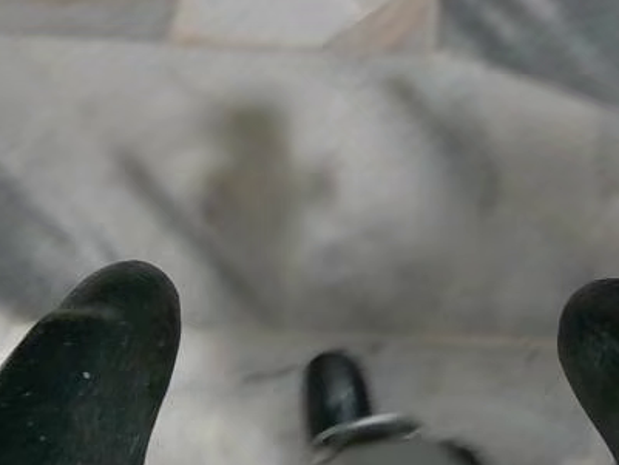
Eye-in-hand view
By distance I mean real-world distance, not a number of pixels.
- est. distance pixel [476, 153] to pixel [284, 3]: 276 mm
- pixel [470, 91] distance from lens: 710 mm
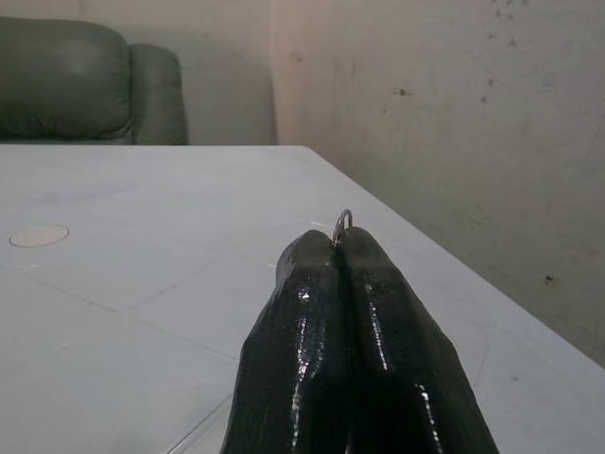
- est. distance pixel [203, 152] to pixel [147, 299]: 528 mm
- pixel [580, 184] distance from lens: 469 mm
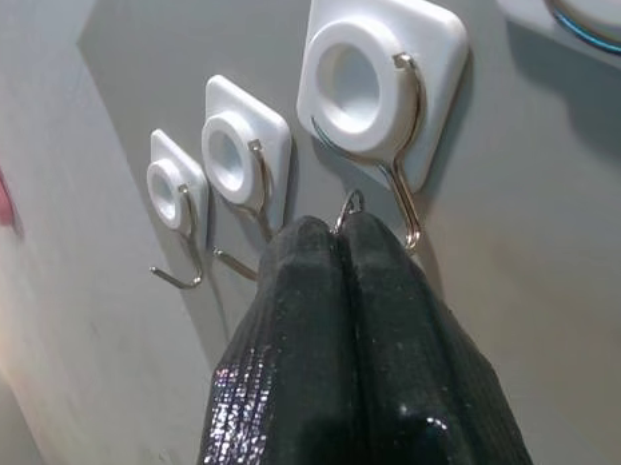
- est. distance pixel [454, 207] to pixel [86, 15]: 207 mm
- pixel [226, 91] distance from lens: 169 mm
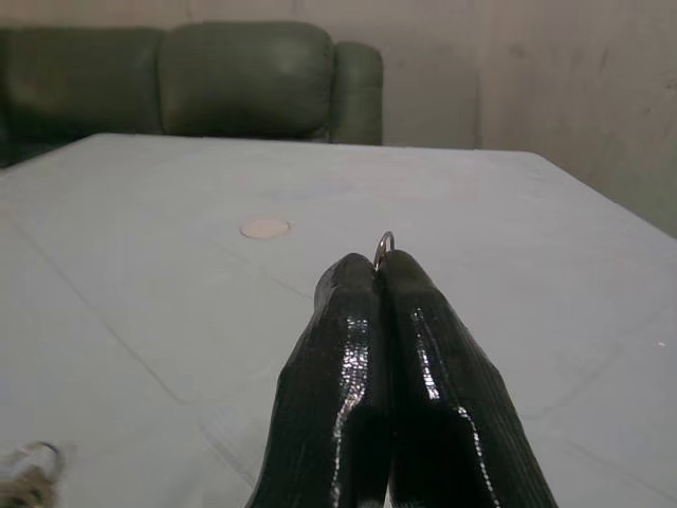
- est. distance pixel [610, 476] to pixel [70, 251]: 386 mm
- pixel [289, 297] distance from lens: 299 mm
